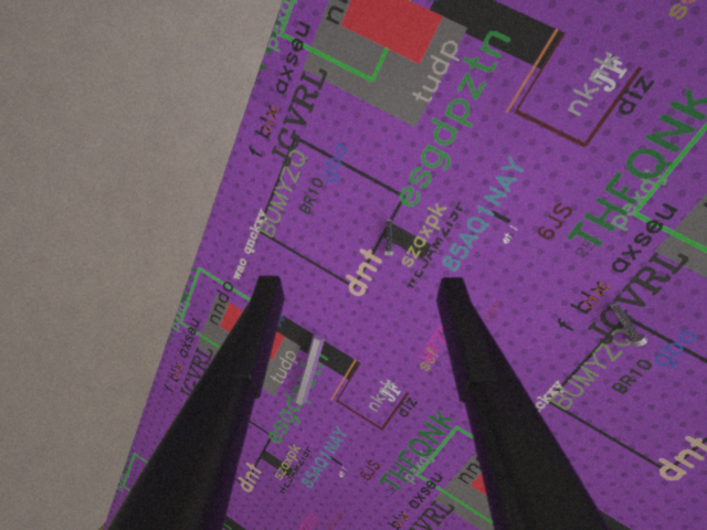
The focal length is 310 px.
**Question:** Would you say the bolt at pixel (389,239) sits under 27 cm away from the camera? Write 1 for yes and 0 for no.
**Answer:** 1

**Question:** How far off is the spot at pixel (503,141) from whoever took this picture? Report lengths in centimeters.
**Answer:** It's about 17 cm away.

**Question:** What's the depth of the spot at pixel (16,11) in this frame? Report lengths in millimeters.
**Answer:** Maybe 1103 mm.

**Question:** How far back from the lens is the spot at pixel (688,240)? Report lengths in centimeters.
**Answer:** Close to 16 cm.

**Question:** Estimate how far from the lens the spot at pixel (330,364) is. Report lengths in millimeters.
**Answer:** Approximately 234 mm.

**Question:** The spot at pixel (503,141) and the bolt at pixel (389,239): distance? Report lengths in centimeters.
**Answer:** It's about 8 cm.

